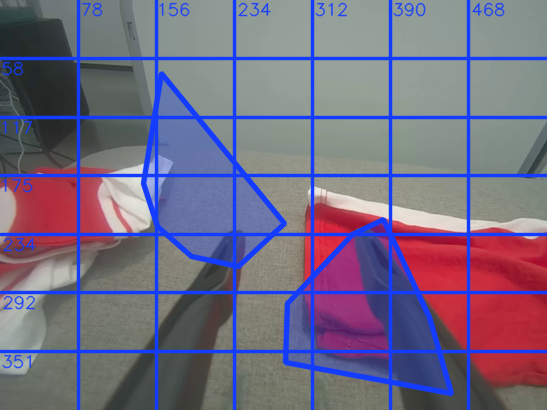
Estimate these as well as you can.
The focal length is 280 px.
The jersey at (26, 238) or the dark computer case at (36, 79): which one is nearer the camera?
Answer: The jersey.
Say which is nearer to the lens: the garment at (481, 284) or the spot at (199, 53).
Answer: The garment at (481, 284).
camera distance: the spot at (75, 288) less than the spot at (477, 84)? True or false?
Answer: True.
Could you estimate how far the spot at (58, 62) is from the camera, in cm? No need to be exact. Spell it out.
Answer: One hundred twenty-four centimetres.
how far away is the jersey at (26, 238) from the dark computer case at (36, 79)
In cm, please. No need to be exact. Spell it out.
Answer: One hundred twenty-three centimetres.
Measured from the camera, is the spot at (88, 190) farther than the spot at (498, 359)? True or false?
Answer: True.
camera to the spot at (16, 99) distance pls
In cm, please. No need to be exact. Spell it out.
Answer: One hundred two centimetres.
